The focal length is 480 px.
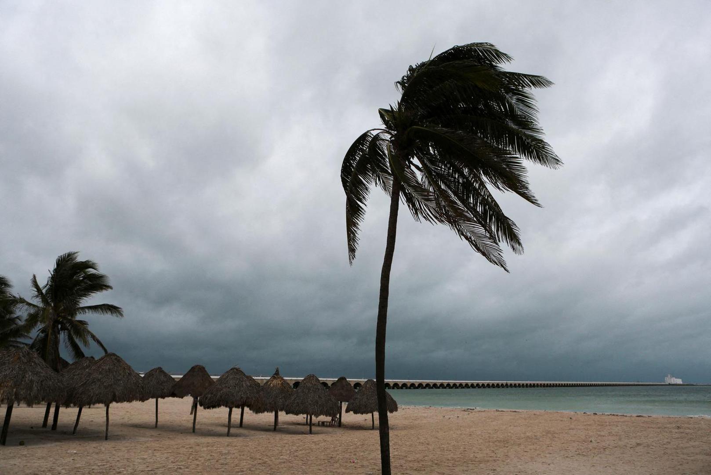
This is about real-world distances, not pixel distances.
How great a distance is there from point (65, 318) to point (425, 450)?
16.4 metres

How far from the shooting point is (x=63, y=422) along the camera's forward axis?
59.7 ft

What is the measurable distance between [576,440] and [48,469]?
575 inches

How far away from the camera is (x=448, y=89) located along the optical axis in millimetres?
7305

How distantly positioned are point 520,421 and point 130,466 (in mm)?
18950

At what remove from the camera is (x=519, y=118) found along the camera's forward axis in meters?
7.62

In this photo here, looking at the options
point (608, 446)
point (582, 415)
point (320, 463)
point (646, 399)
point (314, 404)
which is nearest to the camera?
point (320, 463)

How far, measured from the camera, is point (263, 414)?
27.3 m

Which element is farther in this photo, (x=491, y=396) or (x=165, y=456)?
(x=491, y=396)

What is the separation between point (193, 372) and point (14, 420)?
6541 mm

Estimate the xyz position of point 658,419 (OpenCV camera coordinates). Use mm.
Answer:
(14269, 8590, 22547)

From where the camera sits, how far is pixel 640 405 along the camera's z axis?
42250mm

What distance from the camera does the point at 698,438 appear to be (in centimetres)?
1577

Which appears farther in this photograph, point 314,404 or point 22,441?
point 314,404

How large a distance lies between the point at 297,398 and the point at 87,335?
10.3 m

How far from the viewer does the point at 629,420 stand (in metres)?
22.0

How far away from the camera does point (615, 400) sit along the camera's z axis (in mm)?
53188

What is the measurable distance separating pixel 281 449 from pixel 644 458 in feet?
31.0

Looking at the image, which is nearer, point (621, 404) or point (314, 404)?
point (314, 404)

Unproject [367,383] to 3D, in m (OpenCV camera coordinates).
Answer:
(0.52, 6.30, 20.61)

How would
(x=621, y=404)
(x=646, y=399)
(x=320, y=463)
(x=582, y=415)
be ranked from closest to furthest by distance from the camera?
(x=320, y=463)
(x=582, y=415)
(x=621, y=404)
(x=646, y=399)

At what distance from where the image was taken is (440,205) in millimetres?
7047

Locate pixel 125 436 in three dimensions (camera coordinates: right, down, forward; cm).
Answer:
(-722, 625, 1502)
